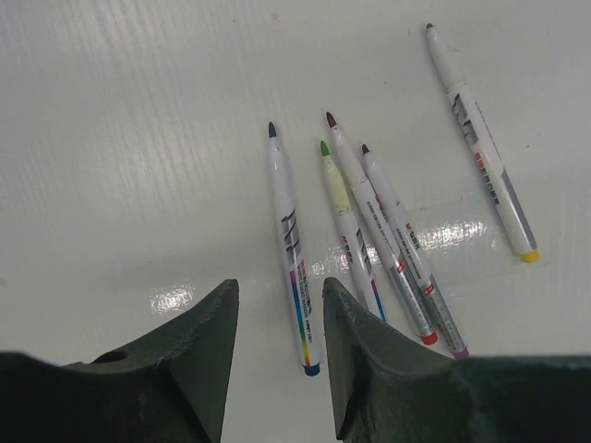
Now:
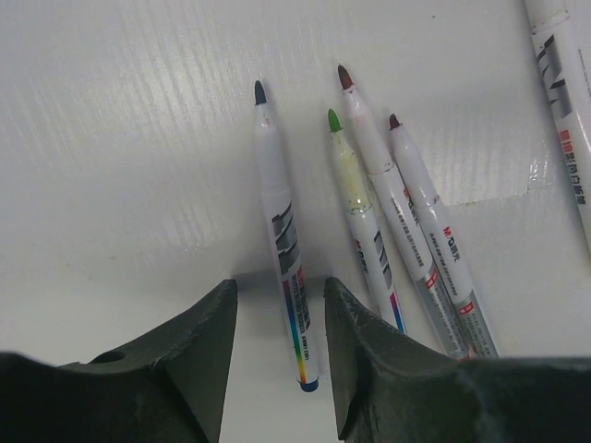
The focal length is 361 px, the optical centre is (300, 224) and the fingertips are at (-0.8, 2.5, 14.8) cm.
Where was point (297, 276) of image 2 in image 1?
[301, 266]
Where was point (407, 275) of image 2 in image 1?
[382, 265]
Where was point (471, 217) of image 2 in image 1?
[424, 217]
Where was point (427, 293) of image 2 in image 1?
[398, 277]
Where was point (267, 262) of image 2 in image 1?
[276, 257]
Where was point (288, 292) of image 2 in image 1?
[294, 280]
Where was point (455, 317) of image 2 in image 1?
[421, 298]
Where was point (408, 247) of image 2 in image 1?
[381, 240]
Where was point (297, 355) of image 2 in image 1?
[302, 338]
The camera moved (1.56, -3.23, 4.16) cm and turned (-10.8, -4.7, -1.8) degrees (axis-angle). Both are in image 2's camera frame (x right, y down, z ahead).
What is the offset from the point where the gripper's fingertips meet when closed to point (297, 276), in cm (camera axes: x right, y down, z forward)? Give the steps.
Same point in image 1: (301, 266)
Lens distortion: small
With the camera's turn undone = (301, 266) rotated by (10.8, 4.7, 1.8) degrees = (330, 198)
Disparity in y = 198 - 276 = -78 px
Pixels from centre = 198 - 224 = -26 px
Depth = (focal length * move down - pixels from centre * move ahead) / disparity = (361 * (-3.23) - (-26) * 4.16) / (-78) = (-1166.03 - (-108.16)) / (-78) = -1057.87 / (-78) = 13.6 cm
Right of the camera = (x - centre x) * depth / focal length = (297 - 300) * 13.6 / 361 = -0.1 cm
Down from the camera = (y - centre y) * depth / focal length = (276 - 224) * 13.6 / 361 = 2.0 cm
Offset = (right, down, depth) - fingertips = (-0.1, 2.0, 13.6) - (-0.8, 2.5, 14.8) = (0.7, -0.5, -1.2) cm
Between the fingers? maybe
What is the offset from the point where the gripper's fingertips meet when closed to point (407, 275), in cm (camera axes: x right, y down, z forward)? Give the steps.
Same point in image 1: (382, 265)
Lens distortion: small
With the camera's turn undone = (382, 265) rotated by (10.8, 4.7, 1.8) degrees = (413, 200)
Disparity in y = 200 - 275 = -75 px
Pixels from centre = 200 - 224 = -24 px
Depth = (focal length * move down - pixels from centre * move ahead) / disparity = (361 * (-3.23) - (-24) * 4.16) / (-75) = (-1166.03 - (-99.84)) / (-75) = -1066.19 / (-75) = 14.2 cm
Right of the camera = (x - centre x) * depth / focal length = (407 - 300) * 14.2 / 361 = 4.2 cm
Down from the camera = (y - centre y) * depth / focal length = (275 - 224) * 14.2 / 361 = 2.0 cm
Offset = (right, down, depth) - fingertips = (4.2, 2.0, 14.2) - (-0.8, 2.5, 14.8) = (5.0, -0.5, -0.6) cm
Between the fingers? no
